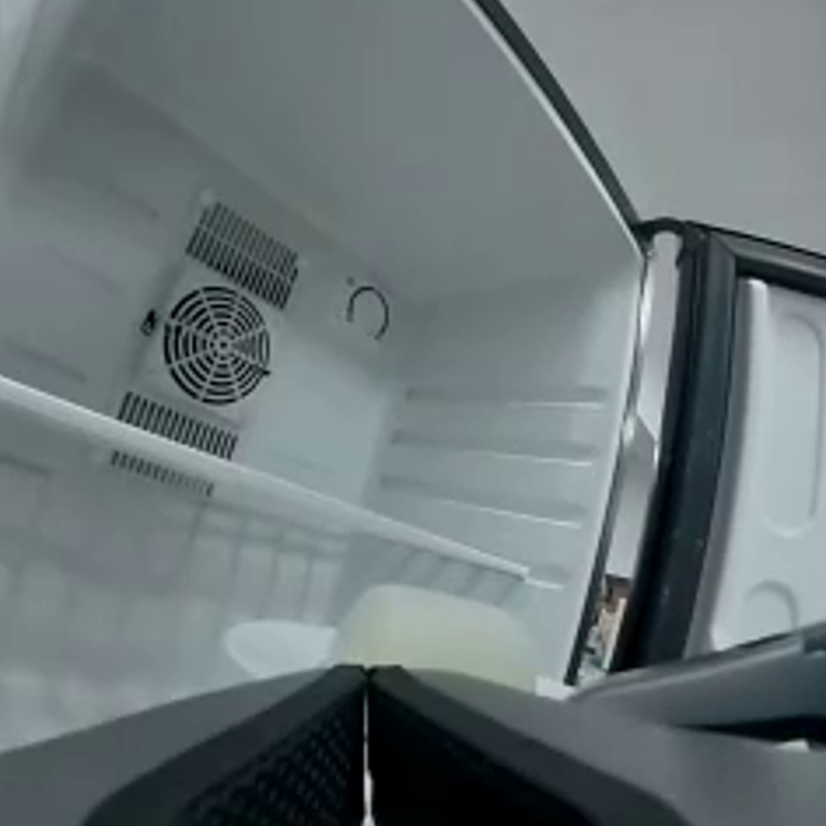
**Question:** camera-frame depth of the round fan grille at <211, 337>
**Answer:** Approx. 35.6 cm.

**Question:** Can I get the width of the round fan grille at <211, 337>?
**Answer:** Approx. 7.6 cm.

